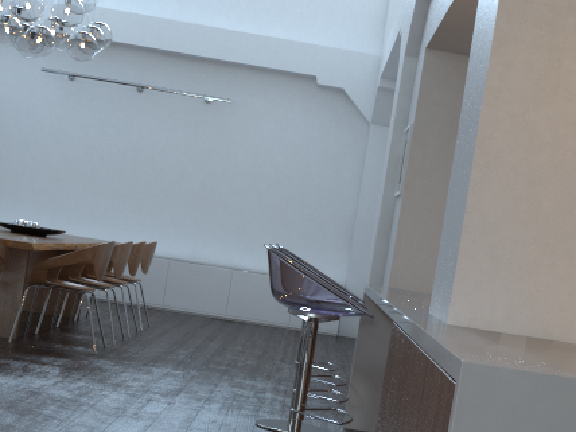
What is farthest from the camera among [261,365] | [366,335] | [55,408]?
[261,365]

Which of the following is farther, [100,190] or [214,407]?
[100,190]

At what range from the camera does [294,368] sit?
9.86 meters

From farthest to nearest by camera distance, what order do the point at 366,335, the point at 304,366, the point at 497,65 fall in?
1. the point at 366,335
2. the point at 304,366
3. the point at 497,65

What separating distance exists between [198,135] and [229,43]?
1.15 meters

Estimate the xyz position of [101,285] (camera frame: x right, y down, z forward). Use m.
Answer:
(-1.47, 0.56, 9.69)

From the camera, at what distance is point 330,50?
1425 centimetres

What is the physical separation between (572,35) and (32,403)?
3711 millimetres

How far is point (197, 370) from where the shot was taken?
873cm

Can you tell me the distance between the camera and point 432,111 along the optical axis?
27.3ft

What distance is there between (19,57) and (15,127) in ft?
2.69

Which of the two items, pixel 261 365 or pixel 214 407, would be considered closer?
pixel 214 407

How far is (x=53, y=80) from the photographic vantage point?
1461 cm

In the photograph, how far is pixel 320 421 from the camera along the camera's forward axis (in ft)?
23.2

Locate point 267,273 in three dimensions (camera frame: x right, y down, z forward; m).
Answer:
(-0.24, 0.68, 14.04)

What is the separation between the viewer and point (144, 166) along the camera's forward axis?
14.6 metres

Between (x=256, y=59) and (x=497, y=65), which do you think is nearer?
(x=497, y=65)

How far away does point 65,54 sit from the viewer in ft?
47.9

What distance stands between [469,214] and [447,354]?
1.18 metres

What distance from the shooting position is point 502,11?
3813mm

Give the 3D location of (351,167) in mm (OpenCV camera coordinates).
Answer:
(778, -583, 14514)

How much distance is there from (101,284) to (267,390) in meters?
2.32

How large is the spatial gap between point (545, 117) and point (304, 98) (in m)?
10.8
